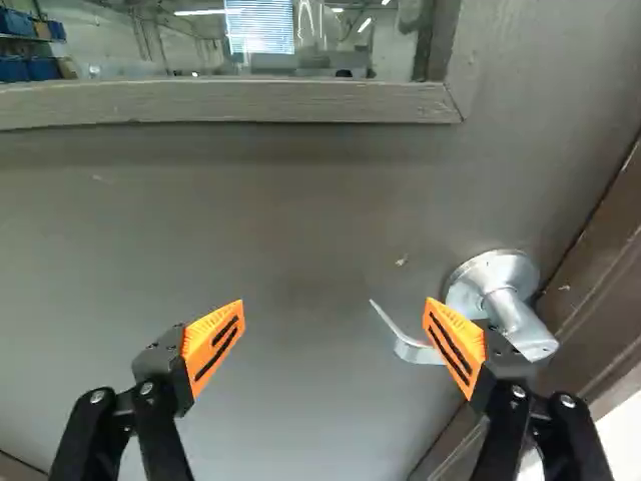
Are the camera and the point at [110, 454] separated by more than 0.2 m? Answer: Nope.
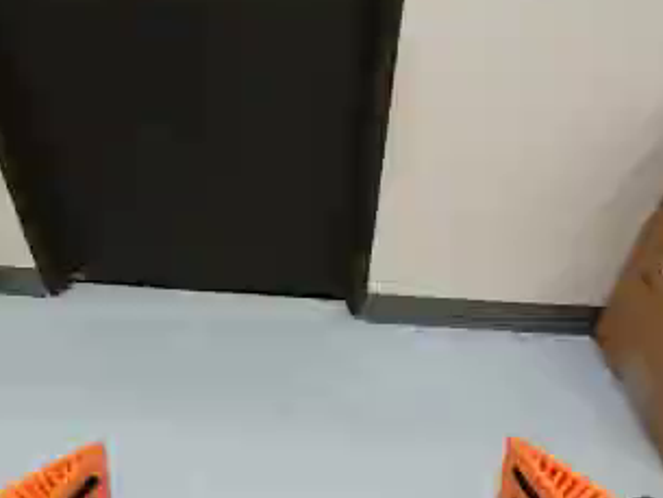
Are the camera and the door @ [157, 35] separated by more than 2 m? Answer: Nope.
